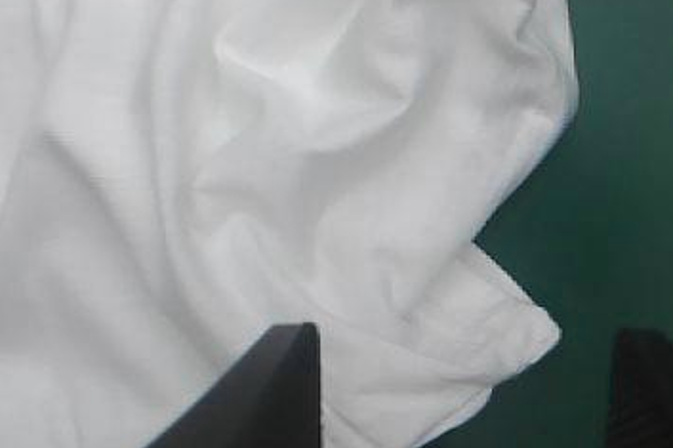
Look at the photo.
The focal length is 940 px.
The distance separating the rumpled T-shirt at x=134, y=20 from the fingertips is 21.5 cm.
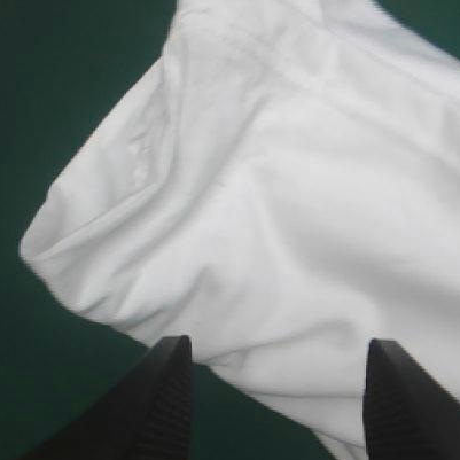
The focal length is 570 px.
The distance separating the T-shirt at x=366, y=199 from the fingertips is 12.3 cm.
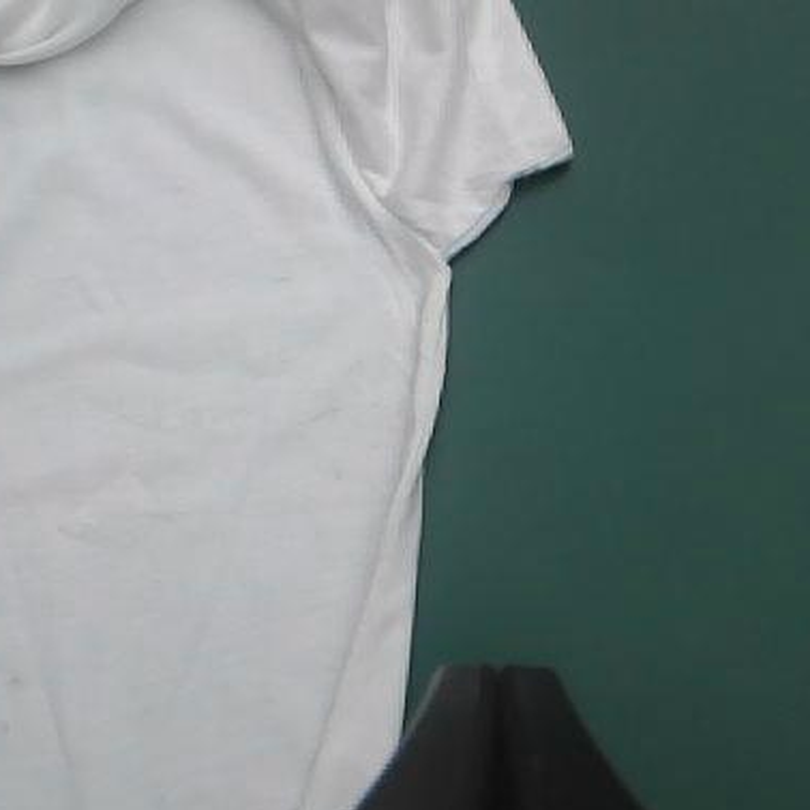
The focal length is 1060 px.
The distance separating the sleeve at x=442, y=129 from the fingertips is 31.1 cm.
